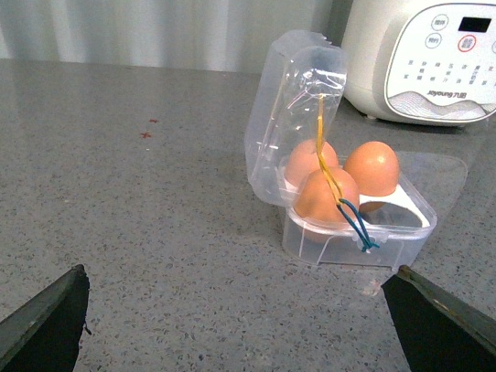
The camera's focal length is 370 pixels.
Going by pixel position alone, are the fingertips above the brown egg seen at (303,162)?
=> no
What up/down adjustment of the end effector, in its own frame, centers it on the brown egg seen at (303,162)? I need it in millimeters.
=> down 37 millimeters
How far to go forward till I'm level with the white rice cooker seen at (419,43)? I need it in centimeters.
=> 37.5 centimeters
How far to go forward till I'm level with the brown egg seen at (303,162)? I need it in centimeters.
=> 16.4 centimeters
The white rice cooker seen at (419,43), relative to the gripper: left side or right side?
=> right
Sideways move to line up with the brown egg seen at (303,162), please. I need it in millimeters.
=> right 63 millimeters
